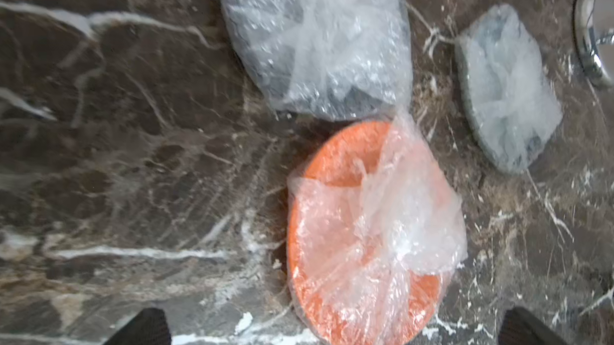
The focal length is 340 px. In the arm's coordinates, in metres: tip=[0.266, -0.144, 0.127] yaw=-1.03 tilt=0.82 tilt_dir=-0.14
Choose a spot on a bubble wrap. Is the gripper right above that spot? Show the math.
Bubble wrap: pixel (379, 232)
Going straight down, the gripper lands at: (214, 254)
Offset right in the picture ~ 0.092 m
Offset up in the picture ~ 0.009 m
Picture right, in the arm's axes = (cos(yaw), sin(yaw)) = (cos(-1.03), sin(-1.03)) = (0.515, -0.857)
Picture up, in the arm's axes = (-sin(yaw), cos(yaw)) = (0.857, 0.515)
Move = offset right * picture right + offset up * picture up = 0.092 * (0.515, -0.857) + 0.009 * (0.857, 0.515) = (0.055, -0.074) m
Target = tip + move = (0.266, -0.144) + (0.055, -0.074) = (0.321, -0.218) m
Length of the move = sqrt(0.055**2 + (-0.074)**2) = 0.092 m
Lined up (within 0.02 m)? 0.092 >= 0.02, so no
